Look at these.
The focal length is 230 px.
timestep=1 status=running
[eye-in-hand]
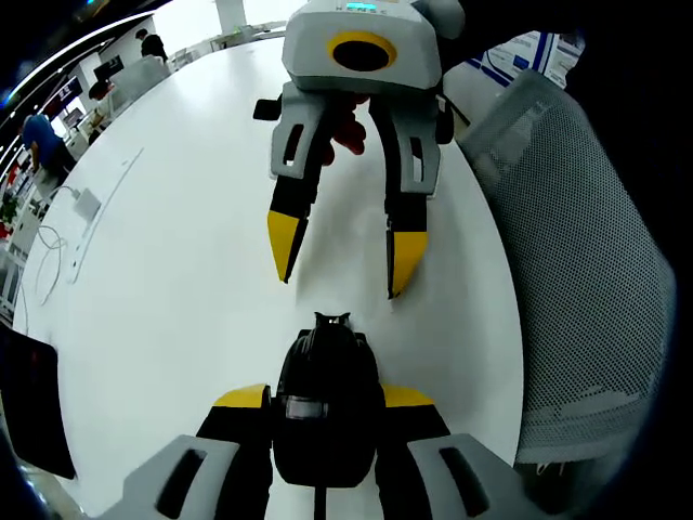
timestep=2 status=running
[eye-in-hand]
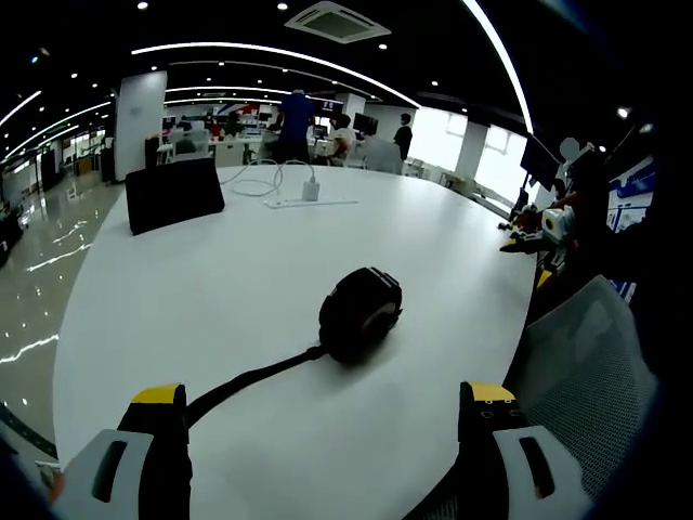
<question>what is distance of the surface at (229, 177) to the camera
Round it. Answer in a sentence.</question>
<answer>That's 30 inches.</answer>
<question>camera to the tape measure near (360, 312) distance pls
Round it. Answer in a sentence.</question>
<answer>It's about 8 inches away.</answer>
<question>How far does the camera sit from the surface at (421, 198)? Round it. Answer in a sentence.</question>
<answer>Its depth is about 40 inches.</answer>
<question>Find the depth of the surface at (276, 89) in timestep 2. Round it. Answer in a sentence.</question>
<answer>It's roughly 192 inches from the lens.</answer>
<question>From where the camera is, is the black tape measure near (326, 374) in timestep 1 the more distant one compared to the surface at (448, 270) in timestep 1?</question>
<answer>no</answer>
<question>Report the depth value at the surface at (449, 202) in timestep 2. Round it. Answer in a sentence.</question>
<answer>That's 46 inches.</answer>
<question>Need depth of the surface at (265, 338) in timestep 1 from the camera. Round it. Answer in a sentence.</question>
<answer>The depth is 7 inches.</answer>
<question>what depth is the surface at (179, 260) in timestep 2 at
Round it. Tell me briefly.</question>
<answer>About 12 inches from the camera.</answer>
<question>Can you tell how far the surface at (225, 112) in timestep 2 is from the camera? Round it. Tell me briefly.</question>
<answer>Maybe 182 inches.</answer>
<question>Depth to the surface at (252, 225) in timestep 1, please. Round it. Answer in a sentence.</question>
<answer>The camera is 8 inches from the surface at (252, 225) in timestep 1.</answer>
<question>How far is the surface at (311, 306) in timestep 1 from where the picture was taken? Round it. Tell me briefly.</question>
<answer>7 inches, roughly.</answer>
